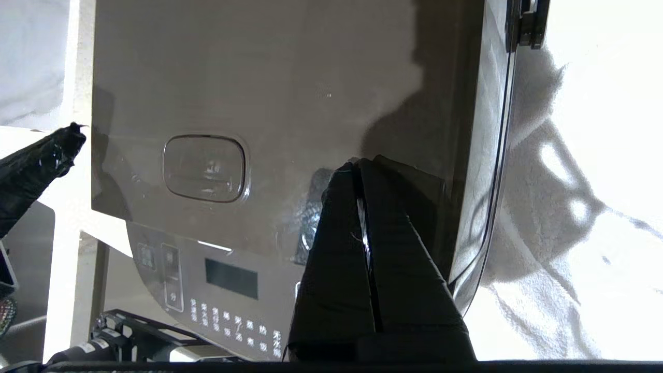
deeper of pixel 527,266 and pixel 271,273: pixel 527,266
depth of pixel 100,353: 503 millimetres
farther from lens, pixel 182,300 or pixel 580,312: pixel 580,312
pixel 309,148 range from camera: 142 millimetres
true distance pixel 580,312 to pixel 363,29: 279 millimetres
depth of pixel 363,29: 124 millimetres
spatial distance pixel 271,273 to pixel 182,300: 92 millimetres
